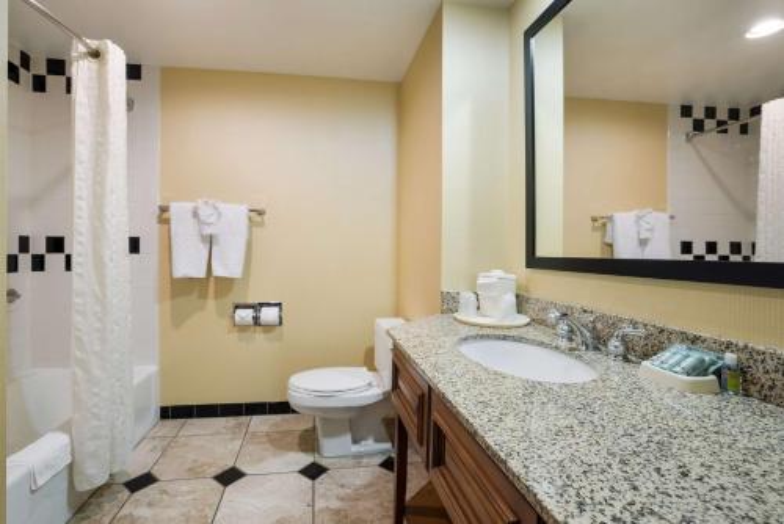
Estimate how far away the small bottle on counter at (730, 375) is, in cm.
77.8
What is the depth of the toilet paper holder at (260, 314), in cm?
237.1
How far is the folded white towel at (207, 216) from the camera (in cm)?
220.1
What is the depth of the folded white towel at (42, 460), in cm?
136.6
